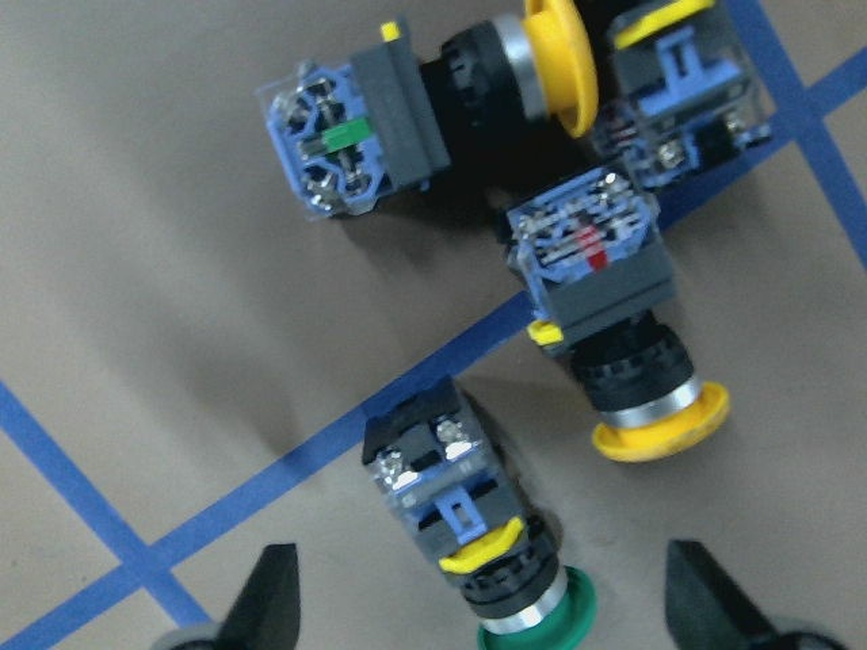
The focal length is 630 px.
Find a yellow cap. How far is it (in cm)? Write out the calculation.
Position in the image: (669, 436)
Edges: (602, 453), (729, 403)
Span in pixels = sqrt((729 - 602)**2 + (453 - 403)**2) = 136 px
Actual span ~ 3.6 cm
Distance from the camera = focal length * actual span / span in pixels = 630 * 3.6 / 136 = 16.7 cm
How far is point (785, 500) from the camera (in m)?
0.206
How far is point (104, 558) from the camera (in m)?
0.195
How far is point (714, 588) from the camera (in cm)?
12.3
